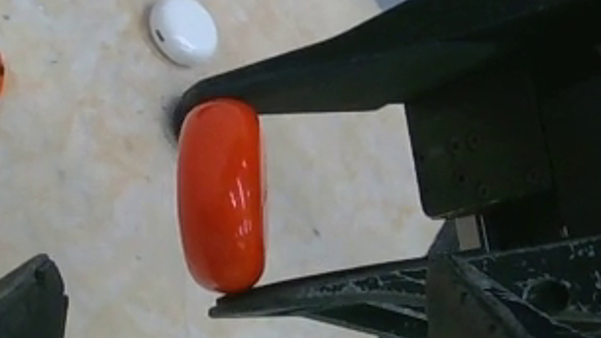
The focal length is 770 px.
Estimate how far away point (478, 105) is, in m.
0.218
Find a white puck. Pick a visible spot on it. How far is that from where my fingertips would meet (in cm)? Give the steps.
Where the fingertips would meet: pixel (246, 275), depth ~ 14.9 cm
White puck: pixel (181, 26), depth ~ 49.0 cm
Ahead = object depth - fingertip depth = 49.0 - 14.9 = 34.1 cm
Right of the fingertips ~ -3.9 cm
Down from the fingertips ~ -11.4 cm
Distance = sqrt(ahead**2 + right**2 + down**2) = sqrt(34.1**2 + (-3.9)**2 + (-11.4)**2) = 36.2 cm
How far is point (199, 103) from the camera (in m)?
0.201
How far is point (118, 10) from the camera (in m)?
0.484
